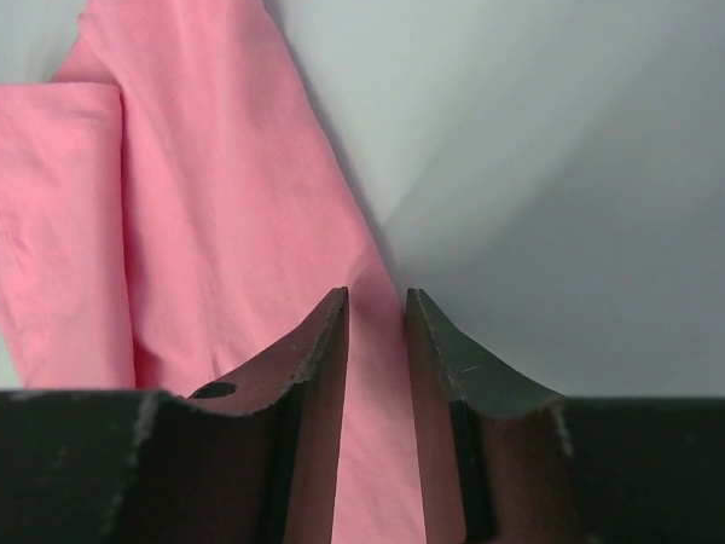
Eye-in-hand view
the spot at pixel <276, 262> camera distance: 7.3in
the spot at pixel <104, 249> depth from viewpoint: 8.5in
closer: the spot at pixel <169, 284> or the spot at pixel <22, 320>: the spot at pixel <169, 284>
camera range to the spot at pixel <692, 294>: 4.6in
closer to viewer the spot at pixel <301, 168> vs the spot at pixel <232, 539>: the spot at pixel <232, 539>
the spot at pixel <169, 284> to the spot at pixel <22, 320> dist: 4.3in
